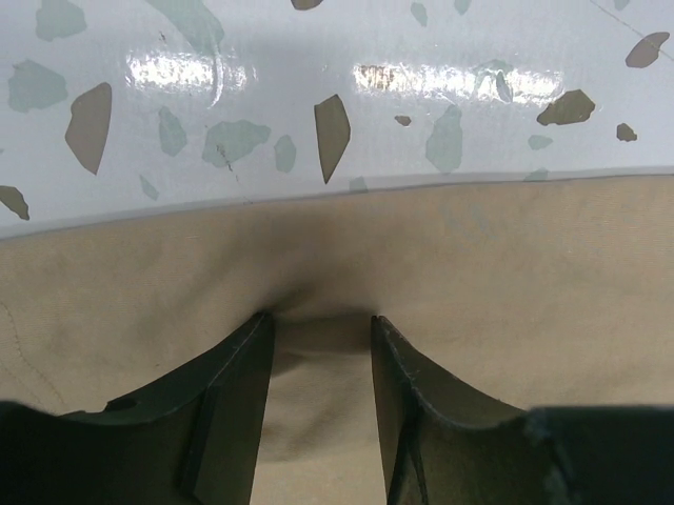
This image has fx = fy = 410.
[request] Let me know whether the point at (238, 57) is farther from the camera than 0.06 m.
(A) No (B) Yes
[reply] B
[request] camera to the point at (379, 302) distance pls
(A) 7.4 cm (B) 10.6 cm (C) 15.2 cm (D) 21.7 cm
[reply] C
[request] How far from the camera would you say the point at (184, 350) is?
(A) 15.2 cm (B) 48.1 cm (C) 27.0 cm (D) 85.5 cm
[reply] A
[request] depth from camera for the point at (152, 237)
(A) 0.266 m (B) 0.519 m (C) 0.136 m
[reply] C
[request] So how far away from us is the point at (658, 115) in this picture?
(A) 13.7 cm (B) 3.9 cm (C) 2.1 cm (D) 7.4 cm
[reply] A
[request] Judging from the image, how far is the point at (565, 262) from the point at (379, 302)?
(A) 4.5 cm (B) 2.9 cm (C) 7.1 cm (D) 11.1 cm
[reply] C
